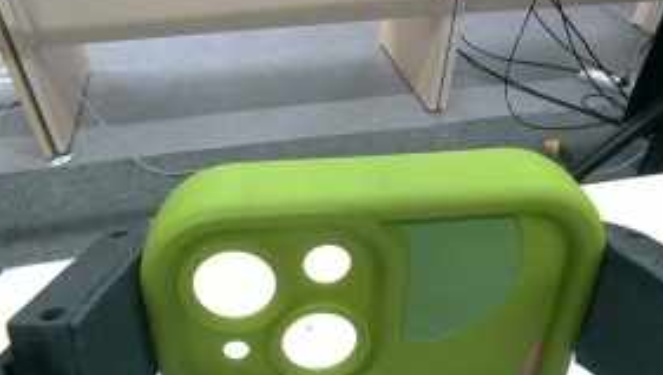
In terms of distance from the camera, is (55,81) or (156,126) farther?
(156,126)

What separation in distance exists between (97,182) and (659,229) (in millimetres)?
1387

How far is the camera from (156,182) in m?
1.44

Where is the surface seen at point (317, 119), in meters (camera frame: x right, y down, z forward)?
(-0.047, -0.224, 1.700)

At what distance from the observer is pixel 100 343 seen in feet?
0.23

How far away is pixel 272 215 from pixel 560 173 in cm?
4.7

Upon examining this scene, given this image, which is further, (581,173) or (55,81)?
(55,81)

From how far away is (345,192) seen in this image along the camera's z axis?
7.8cm

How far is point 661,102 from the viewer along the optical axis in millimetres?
1277

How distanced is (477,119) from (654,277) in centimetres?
171.4

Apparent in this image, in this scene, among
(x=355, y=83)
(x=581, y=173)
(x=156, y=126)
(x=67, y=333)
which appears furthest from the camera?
(x=355, y=83)

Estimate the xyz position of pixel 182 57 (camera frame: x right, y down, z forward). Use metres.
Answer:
(-0.591, -0.514, 2.048)

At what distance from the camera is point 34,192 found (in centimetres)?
138.7

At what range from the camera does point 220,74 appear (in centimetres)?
194.8

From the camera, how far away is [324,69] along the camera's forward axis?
6.490ft

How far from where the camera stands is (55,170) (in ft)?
4.80

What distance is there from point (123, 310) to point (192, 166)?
1.47 metres

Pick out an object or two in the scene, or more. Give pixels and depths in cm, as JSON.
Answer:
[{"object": "lime-green soft phone case", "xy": [381, 317], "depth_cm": 8.4}]
